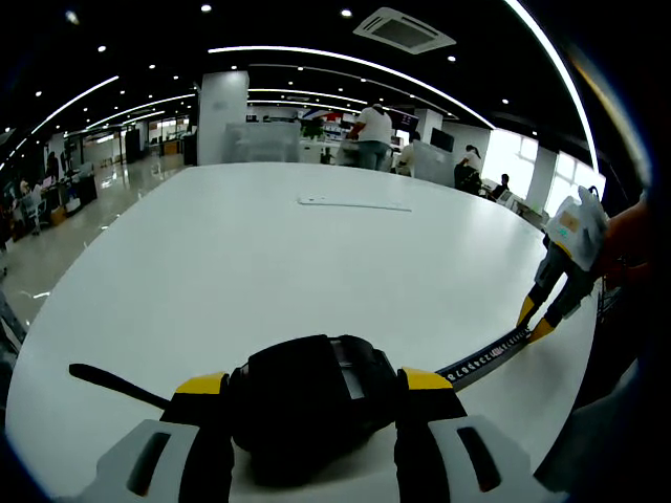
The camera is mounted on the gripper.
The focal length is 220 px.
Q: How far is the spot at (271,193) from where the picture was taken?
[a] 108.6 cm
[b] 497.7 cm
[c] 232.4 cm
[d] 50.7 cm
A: d
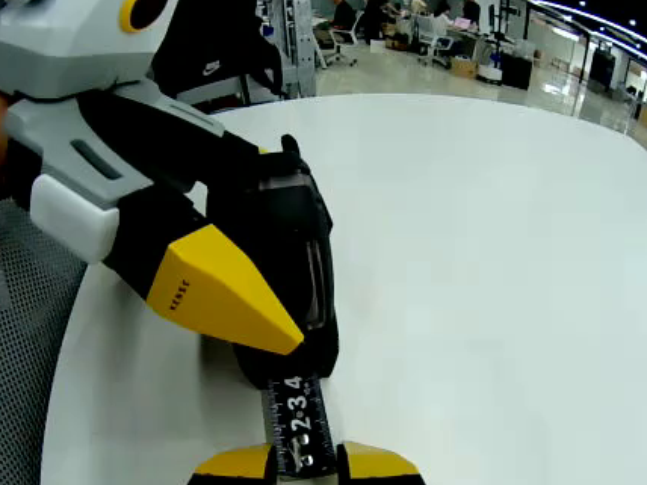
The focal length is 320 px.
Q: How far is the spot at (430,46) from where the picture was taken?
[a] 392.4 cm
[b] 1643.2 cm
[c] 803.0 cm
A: a
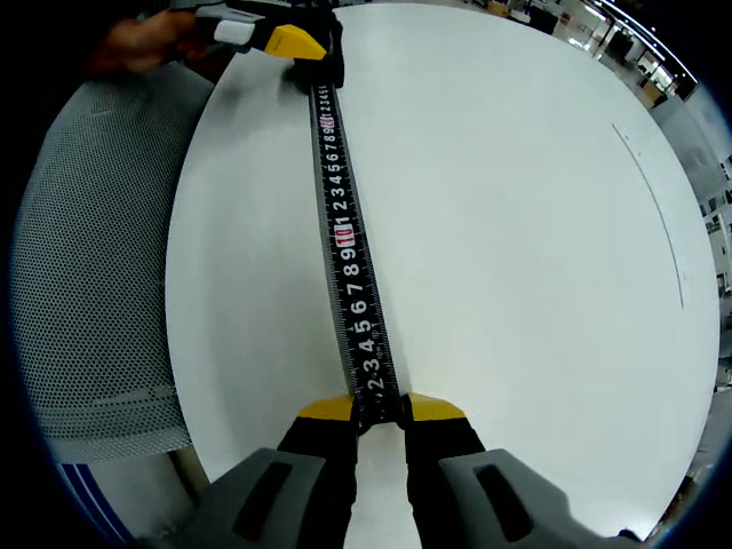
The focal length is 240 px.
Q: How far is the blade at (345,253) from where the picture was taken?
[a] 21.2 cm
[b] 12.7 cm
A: b
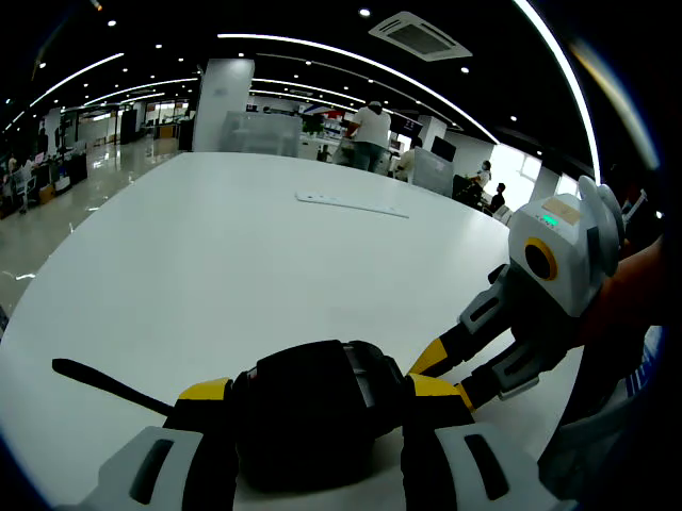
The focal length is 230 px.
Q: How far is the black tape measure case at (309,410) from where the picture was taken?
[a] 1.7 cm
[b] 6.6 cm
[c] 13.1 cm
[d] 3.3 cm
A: b
